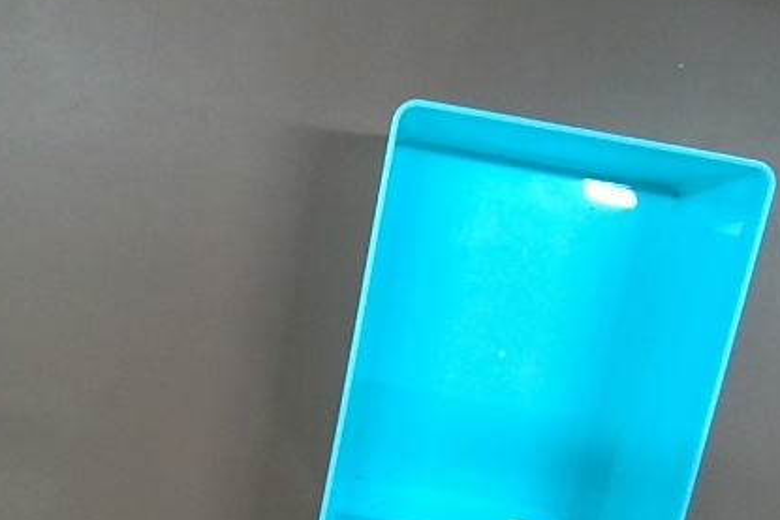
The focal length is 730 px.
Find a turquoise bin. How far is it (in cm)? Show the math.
Pixel: (559, 271)
Opposite edges: (354, 336), (715, 402)
Span in the image = √((715 - 354)² + (402 - 336)²) = 367 px
True span ≈ 25.3 cm
Depth = focal length × true span / span in the image = 730 × 25.3 / 367 = 50.3 cm
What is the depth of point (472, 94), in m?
0.537
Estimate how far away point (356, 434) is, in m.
0.581
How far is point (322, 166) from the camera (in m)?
0.547
